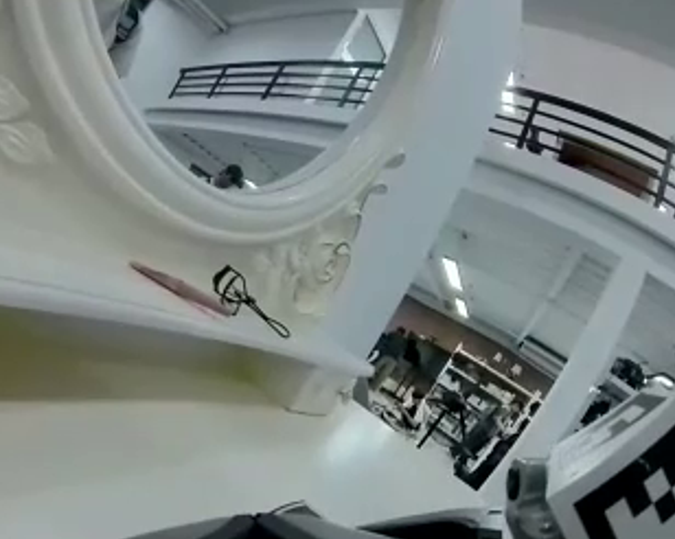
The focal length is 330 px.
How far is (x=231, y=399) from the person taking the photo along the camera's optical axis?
1.033 feet

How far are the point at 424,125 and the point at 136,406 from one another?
24.43 inches

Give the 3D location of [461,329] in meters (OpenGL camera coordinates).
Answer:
(2.108, -0.944, -5.583)

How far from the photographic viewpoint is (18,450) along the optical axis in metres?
0.10

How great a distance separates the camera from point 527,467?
0.456 ft

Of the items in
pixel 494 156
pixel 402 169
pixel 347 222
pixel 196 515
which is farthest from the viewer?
pixel 494 156

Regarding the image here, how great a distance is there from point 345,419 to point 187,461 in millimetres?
341

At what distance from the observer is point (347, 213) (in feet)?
1.64

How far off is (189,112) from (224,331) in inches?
212.48

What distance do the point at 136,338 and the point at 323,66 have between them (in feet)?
16.26

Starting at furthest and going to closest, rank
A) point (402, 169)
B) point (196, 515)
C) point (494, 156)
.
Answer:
point (494, 156)
point (402, 169)
point (196, 515)

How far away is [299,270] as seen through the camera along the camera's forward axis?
460mm

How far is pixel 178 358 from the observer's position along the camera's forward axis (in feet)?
1.03

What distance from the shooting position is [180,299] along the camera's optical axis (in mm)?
227

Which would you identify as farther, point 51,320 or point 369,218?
point 369,218

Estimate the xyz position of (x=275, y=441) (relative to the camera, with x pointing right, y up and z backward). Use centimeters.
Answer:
(-5.6, -16.4, -28.4)

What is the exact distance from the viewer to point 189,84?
499.6 cm

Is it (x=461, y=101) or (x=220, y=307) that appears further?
(x=461, y=101)

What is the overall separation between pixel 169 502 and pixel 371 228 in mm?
522

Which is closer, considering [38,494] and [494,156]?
[38,494]

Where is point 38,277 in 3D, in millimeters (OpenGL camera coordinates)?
(-132, 5, -113)

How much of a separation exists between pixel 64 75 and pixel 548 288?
188.69 inches

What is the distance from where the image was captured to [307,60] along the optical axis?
4431mm
